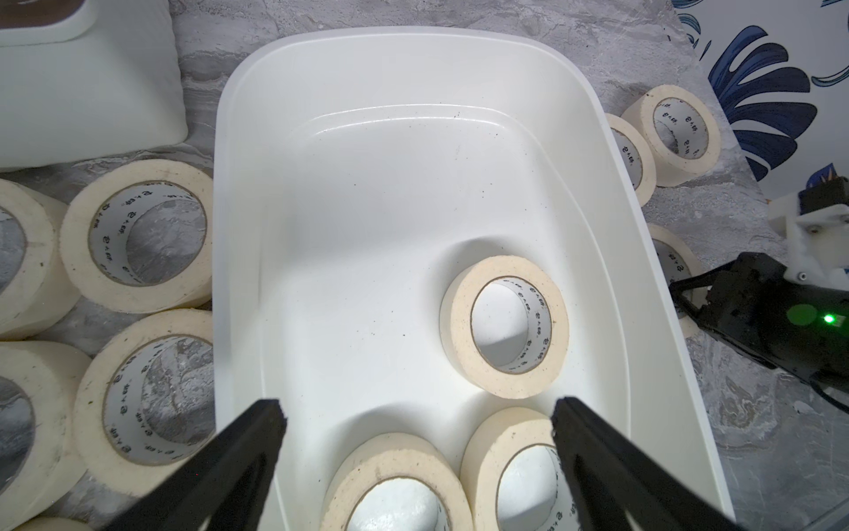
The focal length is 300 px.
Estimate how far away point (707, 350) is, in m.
0.34
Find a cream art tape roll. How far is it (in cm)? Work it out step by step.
Location: (104, 213)
Edge pixels: (136, 161), (136, 313)
Span in pixels = 313 - 161 = 152 px
Physical span: about 11.4 cm
Depth = focal length * physical span / span in pixels = 300 * 11.4 / 152 = 22.5 cm
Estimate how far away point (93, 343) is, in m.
0.24
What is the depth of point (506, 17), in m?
0.40
